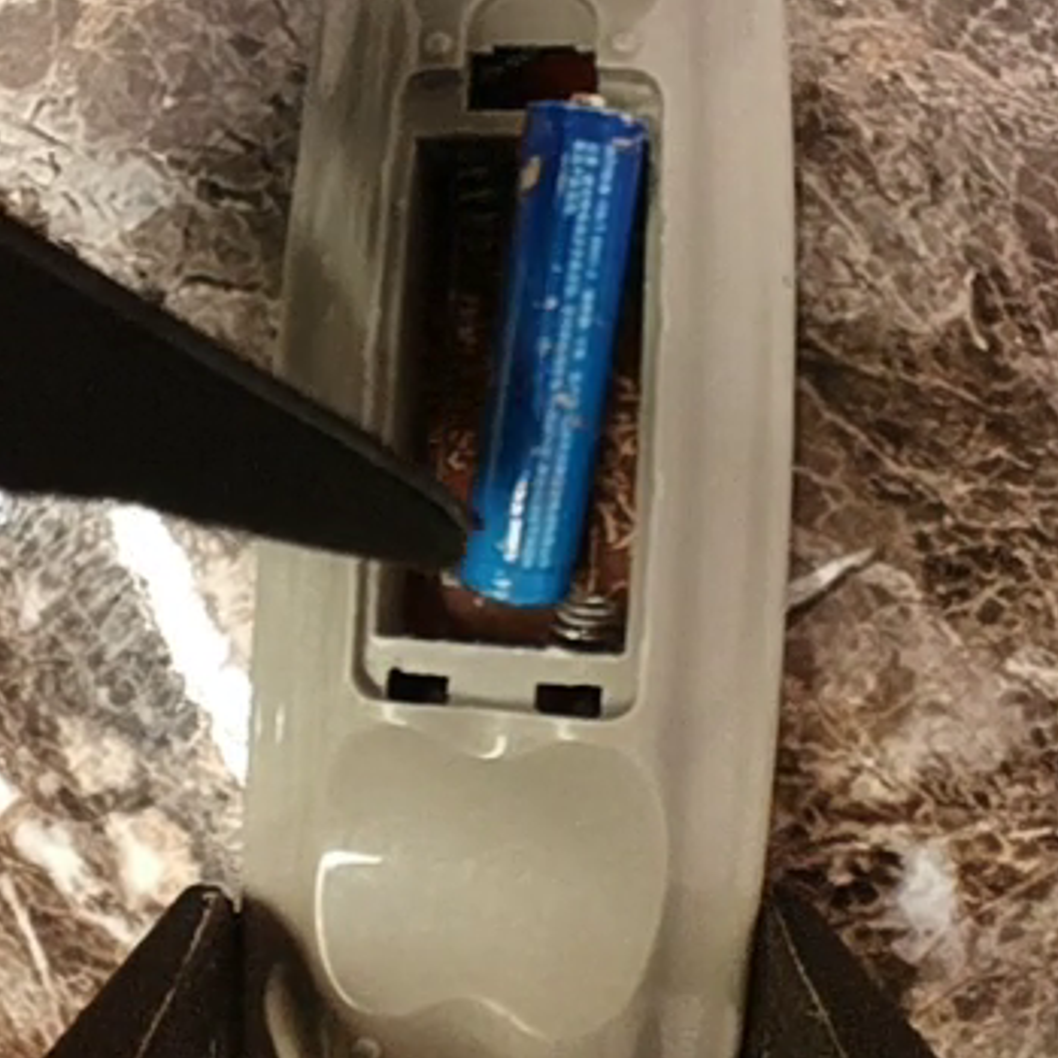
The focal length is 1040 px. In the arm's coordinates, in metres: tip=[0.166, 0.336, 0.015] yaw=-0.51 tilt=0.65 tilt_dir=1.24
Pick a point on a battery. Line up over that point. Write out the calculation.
Battery: at (586, 153)
Spot straight below the gripper: (491, 938)
Gap right in the picture ≈ 0.012 m
Gap up in the picture ≈ 0.071 m
Picture right, in the arm's axes = (cos(yaw), sin(yaw)) = (cos(-0.51), sin(-0.51)) = (0.873, -0.488)
Picture up, in the arm's axes = (-sin(yaw), cos(yaw)) = (0.488, 0.873)
Move = gap right × picture right + gap up × picture up = 0.012 × (0.873, -0.488) + 0.071 × (0.488, 0.873) = (0.045, 0.056) m
Goal = tip + move = (0.166, 0.336) + (0.045, 0.056) = (0.211, 0.392) m
Length of the move = √(0.045² + 0.056²) = 0.072 m
Lined up before moving (within 0.02 m)? 0.072 ≥ 0.02, so no
